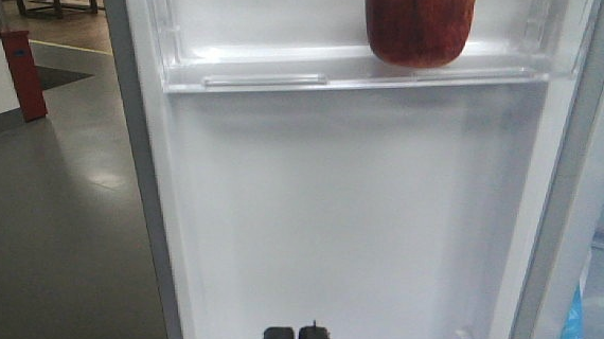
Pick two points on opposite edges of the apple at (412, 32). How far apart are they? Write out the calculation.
True size: about 6.5 cm
Opposite edges: (368, 32), (468, 32)
Size in pixels = 468 - 368 = 100 px
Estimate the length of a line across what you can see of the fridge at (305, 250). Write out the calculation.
True size: about 36.4 cm
Opposite edges: (153, 250), (587, 250)
Size in pixels = 587 - 153 = 434 px
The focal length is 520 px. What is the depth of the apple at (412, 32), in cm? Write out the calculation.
Distance = focal length * true size / size in pixels = 520 * 6.5 / 100 = 33.8 cm
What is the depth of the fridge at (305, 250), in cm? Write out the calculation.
Distance = focal length * true size / size in pixels = 520 * 36.4 / 434 = 43.6 cm
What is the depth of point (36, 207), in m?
2.349
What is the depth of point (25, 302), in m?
1.775
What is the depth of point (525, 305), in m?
0.465
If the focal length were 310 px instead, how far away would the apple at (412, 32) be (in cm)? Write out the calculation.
Distance = focal length * true size / size in pixels = 310 * 6.5 / 100 = 20.1 cm
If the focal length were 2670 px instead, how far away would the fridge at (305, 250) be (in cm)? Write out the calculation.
Distance = focal length * true size / size in pixels = 2670 * 36.4 / 434 = 223.9 cm
